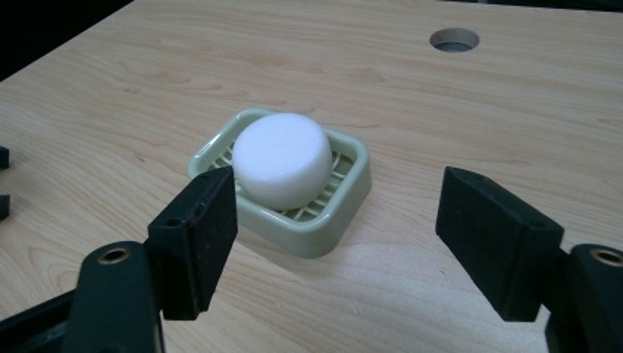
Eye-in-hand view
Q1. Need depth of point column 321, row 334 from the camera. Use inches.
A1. 7.1

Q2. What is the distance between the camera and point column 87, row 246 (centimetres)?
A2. 24.6

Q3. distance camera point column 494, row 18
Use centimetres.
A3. 35.4

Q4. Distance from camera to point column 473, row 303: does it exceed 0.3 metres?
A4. Nope.

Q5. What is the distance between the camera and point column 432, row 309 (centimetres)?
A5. 18.0

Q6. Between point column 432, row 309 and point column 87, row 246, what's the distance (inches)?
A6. 9.9

